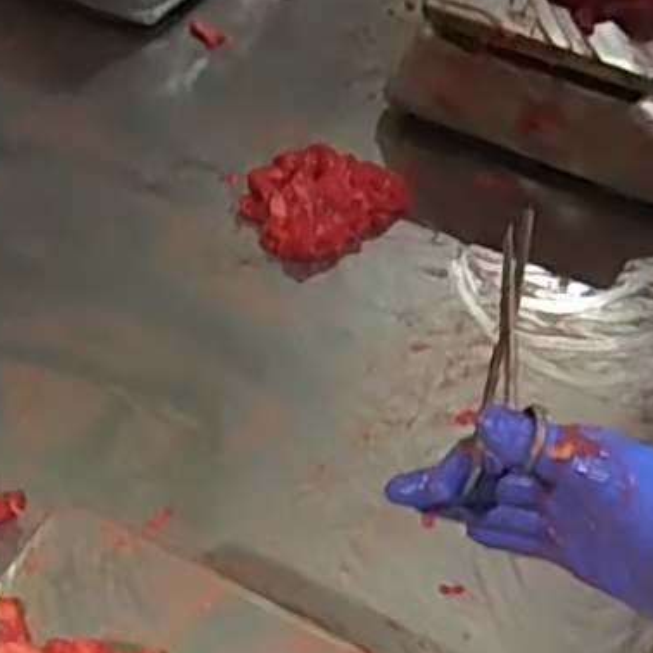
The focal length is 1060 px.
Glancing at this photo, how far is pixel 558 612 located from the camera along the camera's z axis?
0.609 metres

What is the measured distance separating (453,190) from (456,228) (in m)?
0.033

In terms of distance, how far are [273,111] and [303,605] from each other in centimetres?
48.4

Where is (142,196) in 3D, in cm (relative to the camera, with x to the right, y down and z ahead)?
(-14.5, -10.2, 85.8)

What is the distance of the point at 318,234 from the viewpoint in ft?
2.603

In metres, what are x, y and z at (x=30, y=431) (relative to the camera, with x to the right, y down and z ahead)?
(-0.198, 0.071, 0.714)

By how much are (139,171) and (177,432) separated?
0.850 feet

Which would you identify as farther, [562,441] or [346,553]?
[346,553]

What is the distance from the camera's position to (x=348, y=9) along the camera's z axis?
100.9 centimetres

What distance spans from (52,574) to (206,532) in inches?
6.54

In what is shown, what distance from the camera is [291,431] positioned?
706 mm

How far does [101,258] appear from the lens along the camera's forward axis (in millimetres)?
812

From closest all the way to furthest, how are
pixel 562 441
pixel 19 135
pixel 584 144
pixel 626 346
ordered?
pixel 562 441 → pixel 626 346 → pixel 584 144 → pixel 19 135

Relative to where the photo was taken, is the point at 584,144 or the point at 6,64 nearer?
the point at 584,144

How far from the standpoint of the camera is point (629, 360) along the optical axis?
727mm

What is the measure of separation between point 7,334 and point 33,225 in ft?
0.342

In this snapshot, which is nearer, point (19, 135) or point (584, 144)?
point (584, 144)

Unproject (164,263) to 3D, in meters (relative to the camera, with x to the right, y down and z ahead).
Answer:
(-0.121, -0.046, 0.809)

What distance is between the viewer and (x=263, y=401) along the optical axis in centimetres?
72.1

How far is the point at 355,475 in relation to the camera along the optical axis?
677 millimetres

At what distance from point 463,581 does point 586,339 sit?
0.206 meters

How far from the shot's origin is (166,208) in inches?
33.45

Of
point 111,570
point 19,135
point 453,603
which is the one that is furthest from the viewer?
point 19,135
